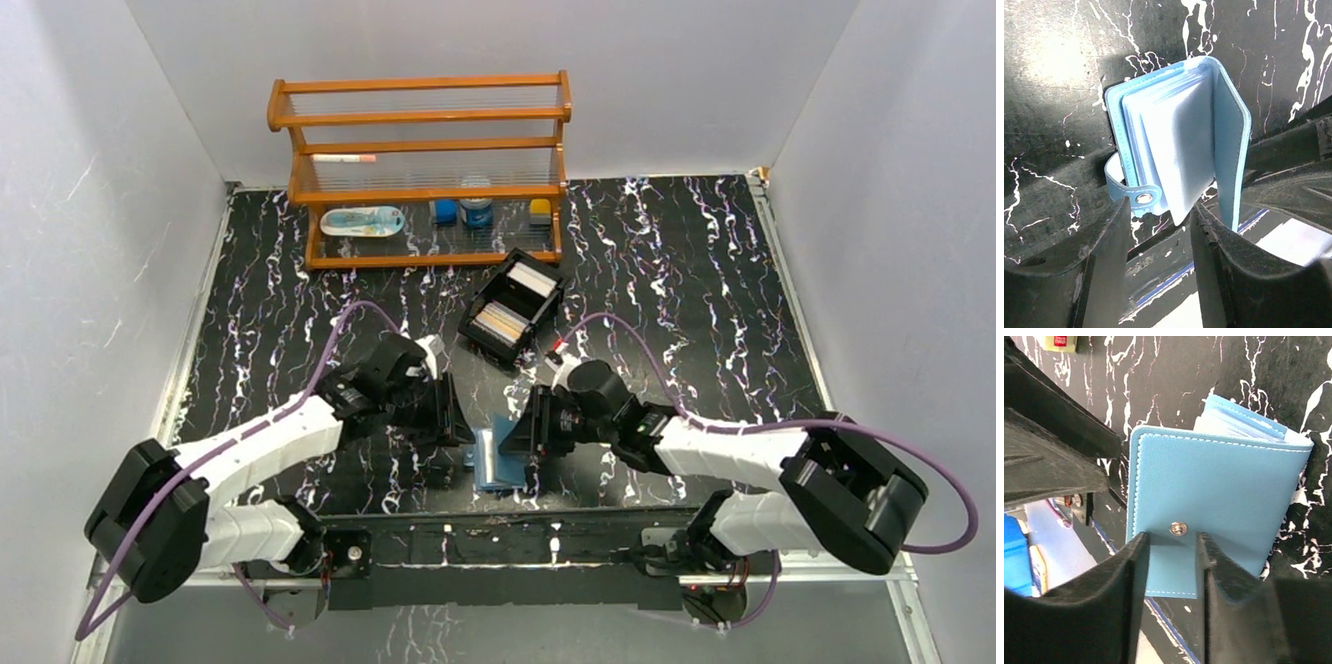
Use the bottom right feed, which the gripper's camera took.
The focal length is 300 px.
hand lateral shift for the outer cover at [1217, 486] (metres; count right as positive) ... +0.02
